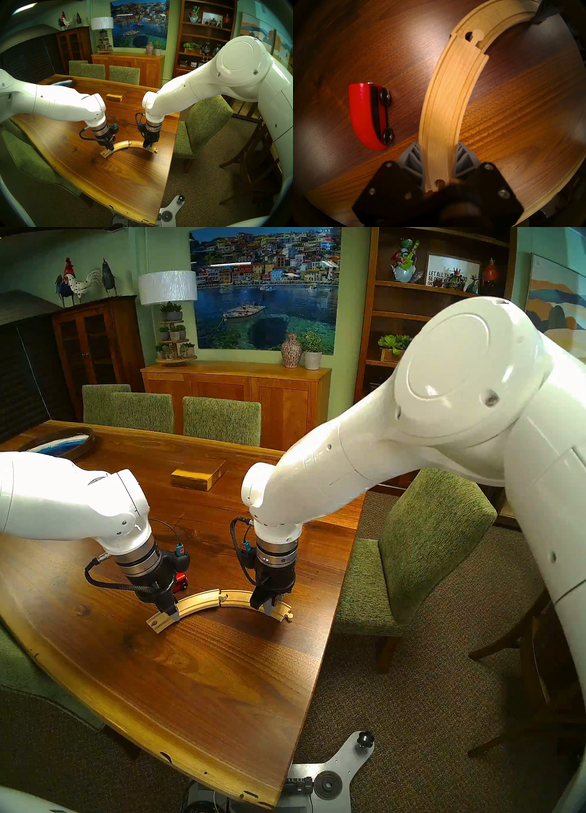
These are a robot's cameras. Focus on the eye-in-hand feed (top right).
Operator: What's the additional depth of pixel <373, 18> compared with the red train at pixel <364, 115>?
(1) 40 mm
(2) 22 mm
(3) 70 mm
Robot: 2
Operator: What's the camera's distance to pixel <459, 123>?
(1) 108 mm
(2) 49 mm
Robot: 1
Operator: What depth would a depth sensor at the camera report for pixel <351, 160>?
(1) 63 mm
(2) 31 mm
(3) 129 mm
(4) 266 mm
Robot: 3
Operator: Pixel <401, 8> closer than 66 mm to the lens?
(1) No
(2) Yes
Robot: 1
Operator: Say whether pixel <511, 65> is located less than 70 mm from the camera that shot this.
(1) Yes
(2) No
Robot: 2
